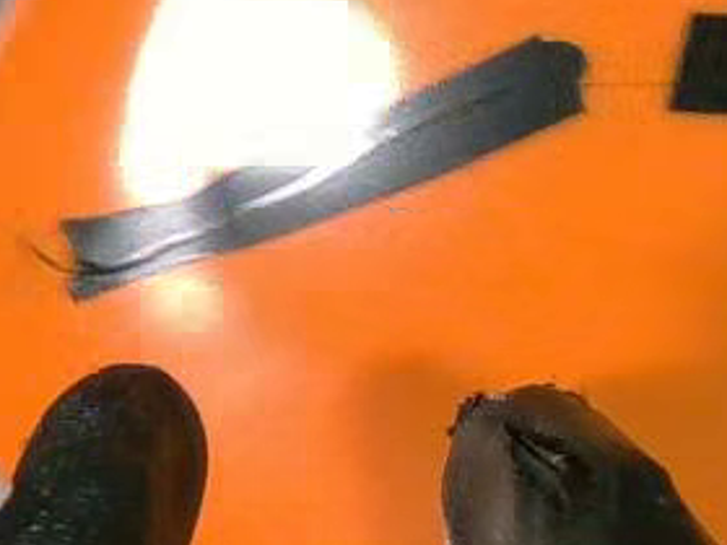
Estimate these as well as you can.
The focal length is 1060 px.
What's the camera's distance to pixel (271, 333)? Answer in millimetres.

roughly 170 millimetres

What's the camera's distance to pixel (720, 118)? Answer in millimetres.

roughly 163 millimetres

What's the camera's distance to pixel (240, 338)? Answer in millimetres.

roughly 172 millimetres

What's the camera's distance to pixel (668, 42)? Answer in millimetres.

roughly 170 millimetres

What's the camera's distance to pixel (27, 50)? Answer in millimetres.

roughly 202 millimetres

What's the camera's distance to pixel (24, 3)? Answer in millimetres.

roughly 203 millimetres

